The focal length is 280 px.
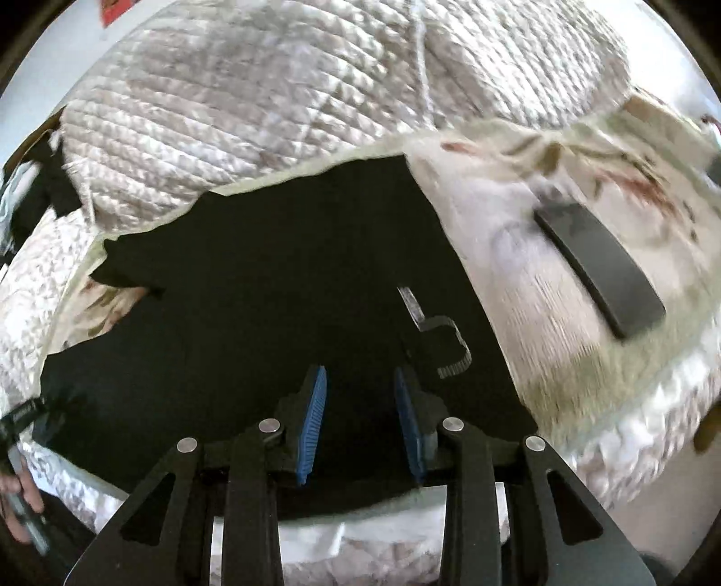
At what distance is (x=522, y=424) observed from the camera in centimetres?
13.4

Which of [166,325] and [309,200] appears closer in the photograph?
[166,325]

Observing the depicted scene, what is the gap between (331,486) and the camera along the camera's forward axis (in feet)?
0.446

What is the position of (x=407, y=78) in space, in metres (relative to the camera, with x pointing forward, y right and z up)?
(0.368, 0.087, 0.398)

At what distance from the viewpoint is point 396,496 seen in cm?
13.0

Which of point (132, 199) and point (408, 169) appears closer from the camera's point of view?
point (408, 169)

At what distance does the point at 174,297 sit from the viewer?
247mm

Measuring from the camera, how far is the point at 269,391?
17.7cm

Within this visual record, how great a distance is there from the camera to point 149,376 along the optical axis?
19.8 centimetres

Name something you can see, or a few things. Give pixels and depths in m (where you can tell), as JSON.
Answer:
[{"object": "quilted cover", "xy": [279, 104], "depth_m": 0.375}, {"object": "dark phone", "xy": [599, 271]}, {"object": "pants", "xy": [252, 307], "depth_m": 0.222}]

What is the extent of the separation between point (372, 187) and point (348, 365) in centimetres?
22.1

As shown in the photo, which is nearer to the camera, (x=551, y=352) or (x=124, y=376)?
(x=551, y=352)

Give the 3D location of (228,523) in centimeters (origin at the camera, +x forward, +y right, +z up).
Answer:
(4.1, -2.8, -4.8)

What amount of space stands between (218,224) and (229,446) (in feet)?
1.063

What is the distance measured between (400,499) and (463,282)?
0.163 metres

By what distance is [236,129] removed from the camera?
0.406 meters

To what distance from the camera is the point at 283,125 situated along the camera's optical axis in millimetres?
400

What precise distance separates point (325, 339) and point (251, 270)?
113 millimetres
